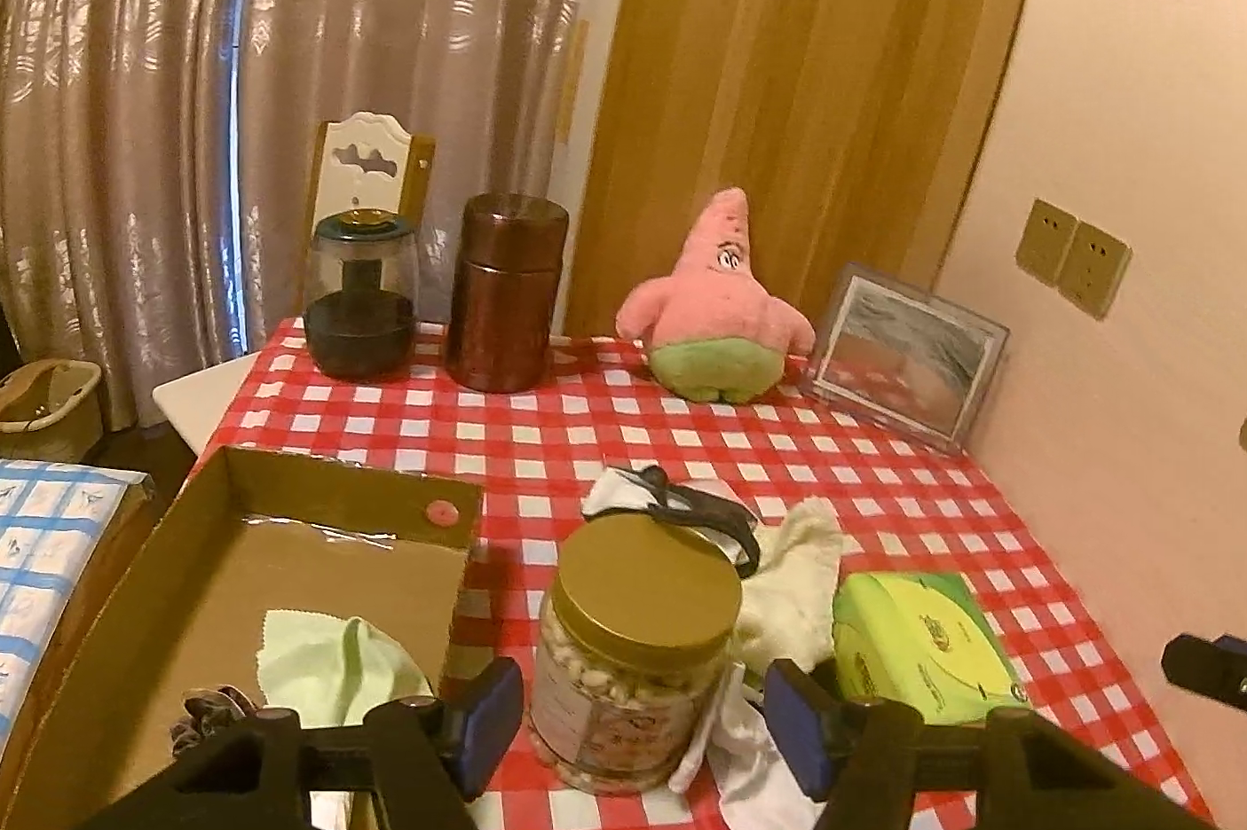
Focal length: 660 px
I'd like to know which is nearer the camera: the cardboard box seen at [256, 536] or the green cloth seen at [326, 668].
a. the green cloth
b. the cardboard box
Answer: a
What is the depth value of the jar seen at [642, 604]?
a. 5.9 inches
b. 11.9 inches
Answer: b
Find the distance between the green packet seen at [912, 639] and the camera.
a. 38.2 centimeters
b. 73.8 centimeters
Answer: a
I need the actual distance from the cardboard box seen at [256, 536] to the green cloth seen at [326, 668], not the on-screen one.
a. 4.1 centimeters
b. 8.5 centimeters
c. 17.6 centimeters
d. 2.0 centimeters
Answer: c
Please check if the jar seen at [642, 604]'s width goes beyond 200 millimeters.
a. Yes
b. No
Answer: b
